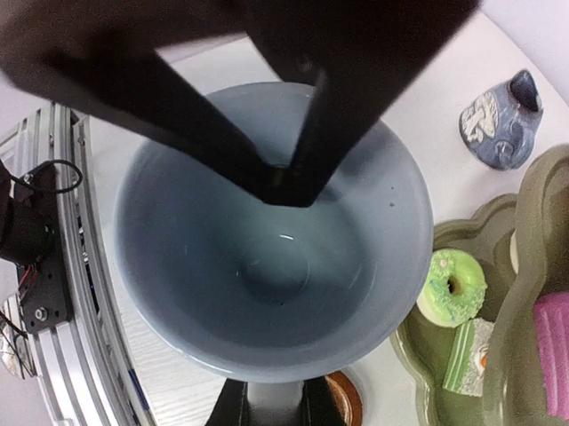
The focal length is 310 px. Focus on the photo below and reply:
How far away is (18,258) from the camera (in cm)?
23.4

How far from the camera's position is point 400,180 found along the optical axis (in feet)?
0.270

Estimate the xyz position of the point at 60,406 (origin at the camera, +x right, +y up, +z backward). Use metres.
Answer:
(-0.222, -0.196, -0.212)

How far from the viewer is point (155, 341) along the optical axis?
0.816 feet

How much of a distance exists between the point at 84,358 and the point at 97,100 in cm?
29.3

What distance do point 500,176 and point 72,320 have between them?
489mm

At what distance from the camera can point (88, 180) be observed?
311 millimetres

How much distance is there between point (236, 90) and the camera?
91mm

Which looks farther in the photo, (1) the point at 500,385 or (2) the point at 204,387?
(2) the point at 204,387

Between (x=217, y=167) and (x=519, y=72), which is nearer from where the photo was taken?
(x=217, y=167)

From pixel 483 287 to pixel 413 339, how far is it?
7.5 cm

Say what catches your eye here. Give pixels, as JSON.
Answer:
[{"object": "pink cake", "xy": [553, 355]}, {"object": "coaster", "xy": [342, 401]}]

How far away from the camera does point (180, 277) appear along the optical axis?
88 millimetres

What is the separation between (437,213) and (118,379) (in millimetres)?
354

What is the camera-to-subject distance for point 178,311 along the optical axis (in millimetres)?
73

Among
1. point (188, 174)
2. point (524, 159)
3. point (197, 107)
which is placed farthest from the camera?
point (524, 159)

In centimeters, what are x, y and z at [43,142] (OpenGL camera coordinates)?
(-31.9, 9.7, -32.2)

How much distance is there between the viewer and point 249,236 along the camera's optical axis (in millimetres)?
140
